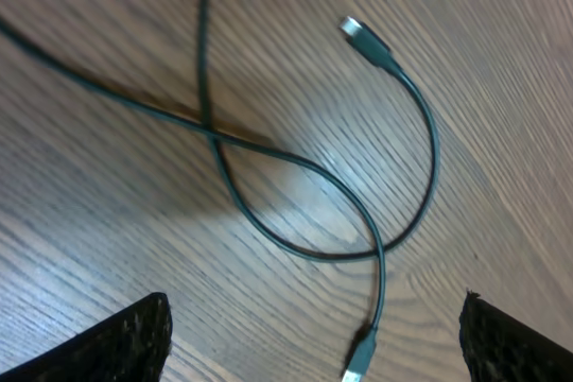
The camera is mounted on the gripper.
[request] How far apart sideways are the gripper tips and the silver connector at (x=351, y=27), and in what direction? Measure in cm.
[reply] For the silver connector at (x=351, y=27): 1.7 centimetres right.
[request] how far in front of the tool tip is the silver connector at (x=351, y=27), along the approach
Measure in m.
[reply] Roughly 0.136 metres ahead of the tips.
